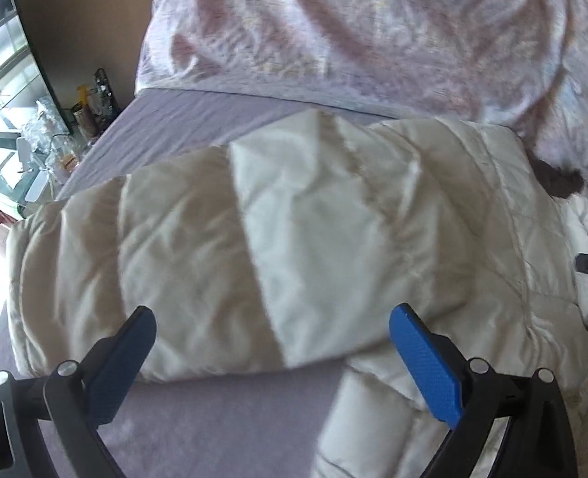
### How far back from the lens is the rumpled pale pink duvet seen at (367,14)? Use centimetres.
23.0 cm

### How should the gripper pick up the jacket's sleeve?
Pinch a fold of the padded fabric gently and lift slowly so the seams aren't strained.

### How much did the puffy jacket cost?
Can't tell from the photo

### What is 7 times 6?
42

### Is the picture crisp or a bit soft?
A bit soft

